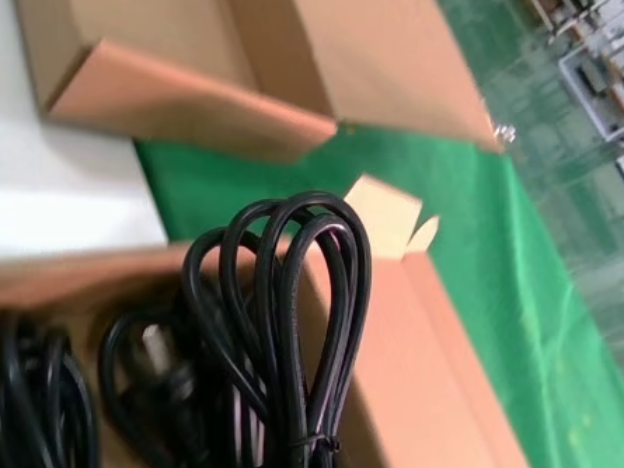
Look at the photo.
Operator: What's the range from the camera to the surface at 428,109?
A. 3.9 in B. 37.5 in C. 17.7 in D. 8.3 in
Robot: C
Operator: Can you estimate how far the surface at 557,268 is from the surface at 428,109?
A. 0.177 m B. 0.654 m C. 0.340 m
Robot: C
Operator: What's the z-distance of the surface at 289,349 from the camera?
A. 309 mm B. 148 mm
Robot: B
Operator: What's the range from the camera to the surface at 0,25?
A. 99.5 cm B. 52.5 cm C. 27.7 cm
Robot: C
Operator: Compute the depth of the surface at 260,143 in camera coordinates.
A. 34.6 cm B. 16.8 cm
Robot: A
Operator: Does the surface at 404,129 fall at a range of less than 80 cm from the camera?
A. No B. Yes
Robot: B
